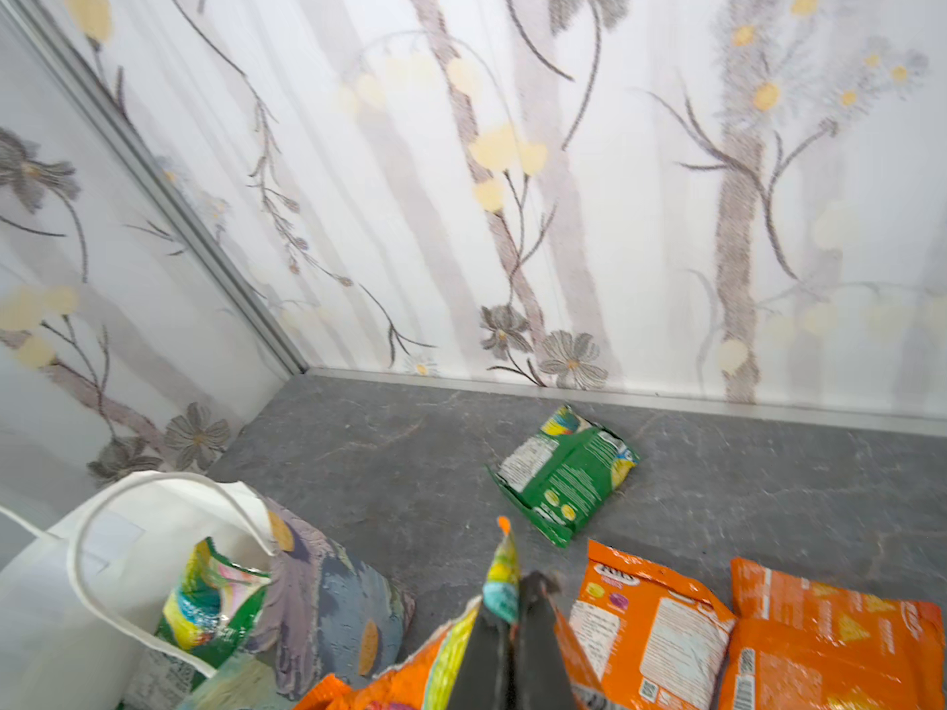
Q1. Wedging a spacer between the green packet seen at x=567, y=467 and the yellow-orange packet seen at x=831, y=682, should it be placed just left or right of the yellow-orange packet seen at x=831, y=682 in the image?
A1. Left.

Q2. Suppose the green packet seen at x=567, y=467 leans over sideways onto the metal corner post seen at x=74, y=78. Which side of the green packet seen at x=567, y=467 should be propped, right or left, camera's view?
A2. Left.

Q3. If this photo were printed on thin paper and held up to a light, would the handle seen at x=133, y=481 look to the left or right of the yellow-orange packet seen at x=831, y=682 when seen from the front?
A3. Left.

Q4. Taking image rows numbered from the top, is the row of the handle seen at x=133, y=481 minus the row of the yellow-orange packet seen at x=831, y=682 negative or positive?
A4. Negative.

